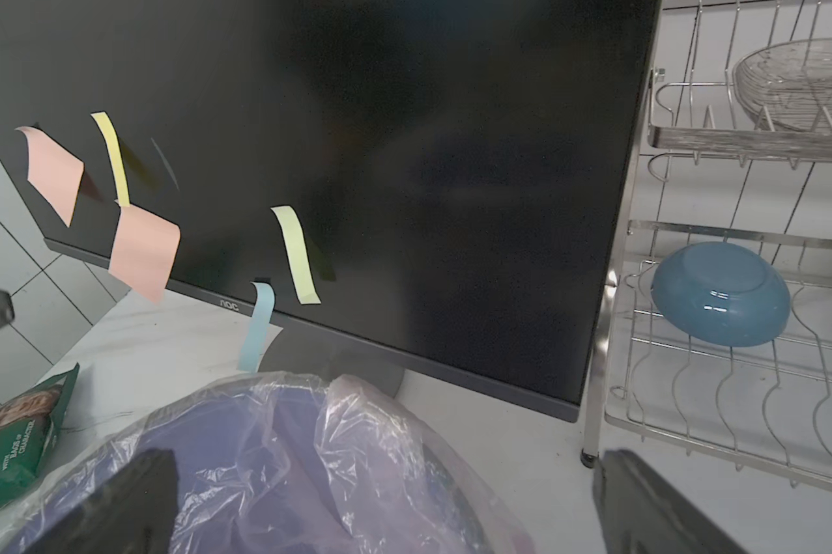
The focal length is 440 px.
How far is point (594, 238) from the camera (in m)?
0.223
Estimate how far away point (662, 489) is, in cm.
7.7
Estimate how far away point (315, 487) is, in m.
0.242
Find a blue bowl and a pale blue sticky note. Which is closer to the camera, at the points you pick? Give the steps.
Blue bowl: pixel (720, 291), depth: about 42.6 cm
Pale blue sticky note: pixel (255, 340), depth: about 36.4 cm
Compare the depths: 36.4 < 42.6
Closer: pale blue sticky note
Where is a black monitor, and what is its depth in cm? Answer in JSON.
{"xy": [350, 23], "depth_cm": 21.8}
